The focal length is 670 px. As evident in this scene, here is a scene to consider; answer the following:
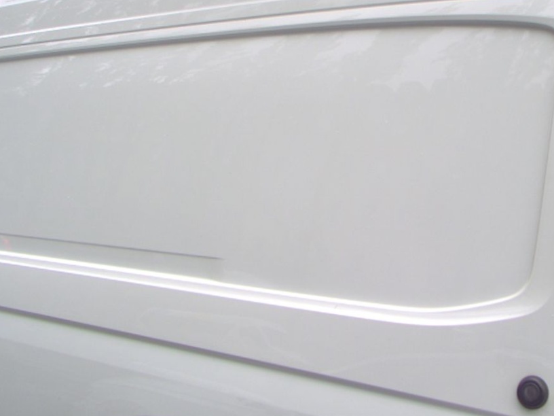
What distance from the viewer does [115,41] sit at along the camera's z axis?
7.73 ft

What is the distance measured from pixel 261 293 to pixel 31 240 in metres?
1.04

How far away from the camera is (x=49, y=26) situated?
8.75ft

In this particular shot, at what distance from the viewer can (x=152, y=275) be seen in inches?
79.8

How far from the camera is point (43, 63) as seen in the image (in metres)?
2.63

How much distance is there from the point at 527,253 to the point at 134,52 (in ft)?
5.10

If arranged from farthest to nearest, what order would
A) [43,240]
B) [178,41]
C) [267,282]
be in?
1. [43,240]
2. [178,41]
3. [267,282]

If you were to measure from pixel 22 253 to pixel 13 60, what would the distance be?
745 mm

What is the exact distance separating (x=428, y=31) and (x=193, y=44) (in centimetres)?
98

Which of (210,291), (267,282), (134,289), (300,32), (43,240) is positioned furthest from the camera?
(43,240)

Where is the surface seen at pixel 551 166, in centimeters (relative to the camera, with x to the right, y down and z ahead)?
(59, -9, 138)

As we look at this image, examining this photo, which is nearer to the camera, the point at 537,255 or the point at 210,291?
the point at 537,255

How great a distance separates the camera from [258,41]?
1.82 m

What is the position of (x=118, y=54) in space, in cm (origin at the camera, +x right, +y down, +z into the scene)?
(-50, -47, 236)

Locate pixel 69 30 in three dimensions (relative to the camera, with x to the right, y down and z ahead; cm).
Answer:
(-71, -59, 258)

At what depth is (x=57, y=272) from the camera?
2.27 metres

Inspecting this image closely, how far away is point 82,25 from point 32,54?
11.3 inches

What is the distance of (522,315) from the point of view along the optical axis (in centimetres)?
132

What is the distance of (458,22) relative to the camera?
1280mm

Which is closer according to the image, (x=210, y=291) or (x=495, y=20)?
(x=495, y=20)

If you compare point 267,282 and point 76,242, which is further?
point 76,242

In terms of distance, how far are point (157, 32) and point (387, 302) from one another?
1.20 metres

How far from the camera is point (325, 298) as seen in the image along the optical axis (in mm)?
1676
